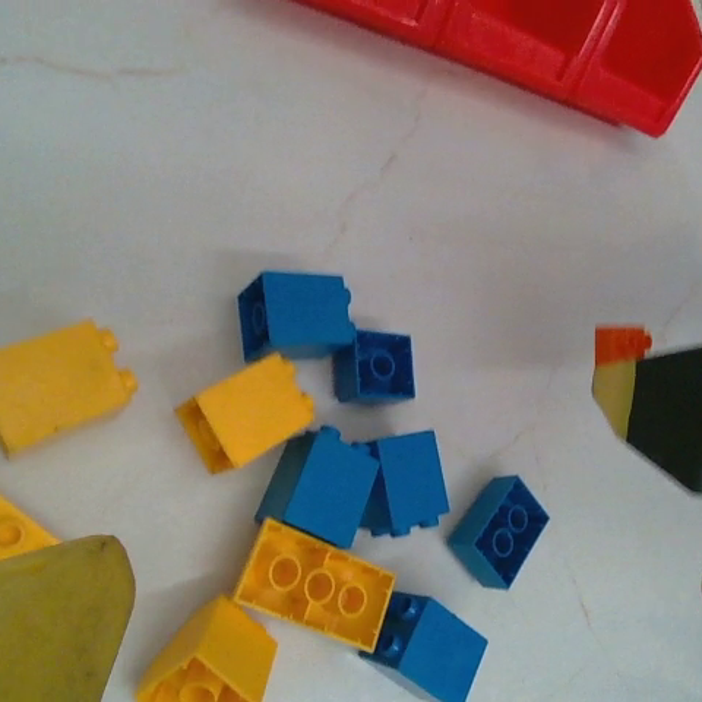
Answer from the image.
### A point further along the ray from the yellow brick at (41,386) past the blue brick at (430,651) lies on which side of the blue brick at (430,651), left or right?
right

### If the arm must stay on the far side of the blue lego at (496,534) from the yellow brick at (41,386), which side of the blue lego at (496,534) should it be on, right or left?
right

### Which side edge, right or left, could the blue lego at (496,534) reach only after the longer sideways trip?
left

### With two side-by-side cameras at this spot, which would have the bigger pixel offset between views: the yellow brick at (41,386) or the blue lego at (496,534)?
the yellow brick

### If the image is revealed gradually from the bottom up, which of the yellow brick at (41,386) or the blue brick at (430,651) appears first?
the blue brick

